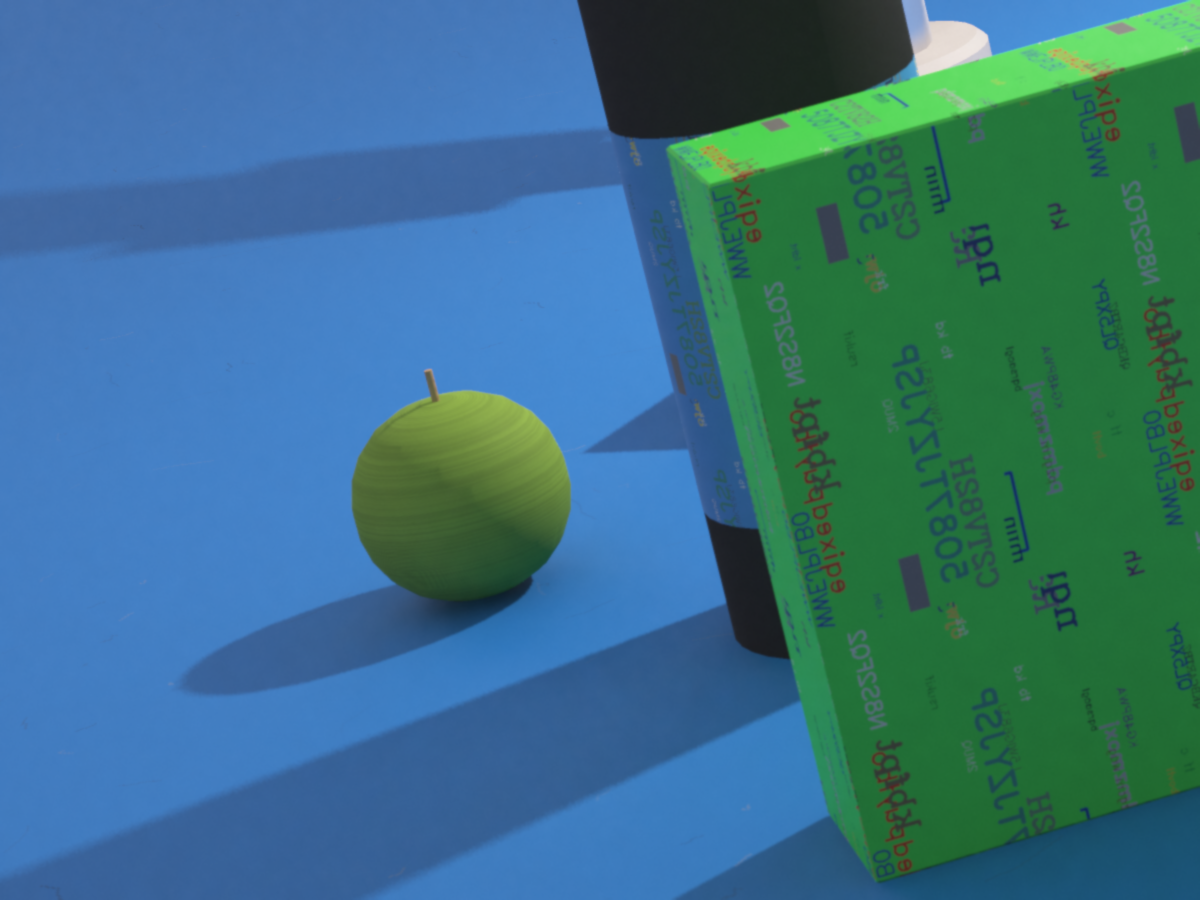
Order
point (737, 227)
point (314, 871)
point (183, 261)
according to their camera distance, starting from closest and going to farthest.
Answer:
point (737, 227), point (314, 871), point (183, 261)

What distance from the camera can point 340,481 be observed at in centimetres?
146.6

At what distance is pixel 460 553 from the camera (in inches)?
50.02

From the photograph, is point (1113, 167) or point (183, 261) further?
point (183, 261)

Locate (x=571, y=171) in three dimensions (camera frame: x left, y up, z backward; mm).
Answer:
(13, 124, -1852)

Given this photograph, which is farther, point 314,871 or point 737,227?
point 314,871

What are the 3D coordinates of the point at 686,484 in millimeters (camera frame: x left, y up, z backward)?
(-28, -11, -1363)

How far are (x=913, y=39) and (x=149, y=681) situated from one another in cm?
57.1

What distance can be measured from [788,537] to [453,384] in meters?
0.571

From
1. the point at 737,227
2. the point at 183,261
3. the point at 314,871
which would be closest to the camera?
the point at 737,227

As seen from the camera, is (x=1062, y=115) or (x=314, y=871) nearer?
(x=1062, y=115)

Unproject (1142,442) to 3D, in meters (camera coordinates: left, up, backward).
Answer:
(-0.130, 0.002, -0.996)

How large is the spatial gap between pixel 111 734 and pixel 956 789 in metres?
0.345

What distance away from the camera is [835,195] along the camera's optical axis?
3.177 ft

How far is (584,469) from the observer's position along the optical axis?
140.8cm

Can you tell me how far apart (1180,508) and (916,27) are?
0.765 metres

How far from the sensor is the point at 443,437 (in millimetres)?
1272

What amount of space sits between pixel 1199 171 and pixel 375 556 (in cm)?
38.4

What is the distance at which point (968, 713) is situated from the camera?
1005 mm

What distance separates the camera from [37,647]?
1.365 meters

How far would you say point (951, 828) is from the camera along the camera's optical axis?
101.2 cm

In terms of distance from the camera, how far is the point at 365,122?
2073 millimetres

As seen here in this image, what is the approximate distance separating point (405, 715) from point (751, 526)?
122 mm
